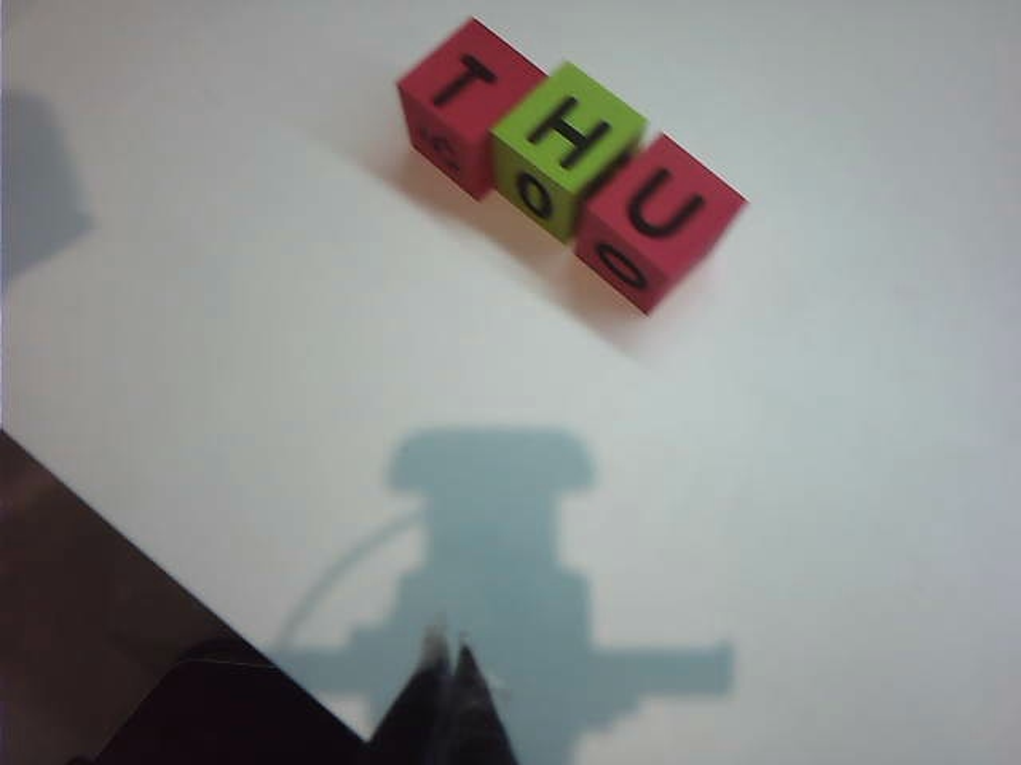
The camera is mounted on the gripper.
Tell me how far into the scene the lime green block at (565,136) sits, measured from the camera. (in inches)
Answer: Somewhere near 12.9 inches.
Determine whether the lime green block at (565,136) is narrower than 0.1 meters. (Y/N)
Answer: Y
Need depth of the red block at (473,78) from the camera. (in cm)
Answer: I'd estimate 33.8 centimeters.
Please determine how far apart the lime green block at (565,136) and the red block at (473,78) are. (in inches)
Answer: About 2.1 inches, straight-line.
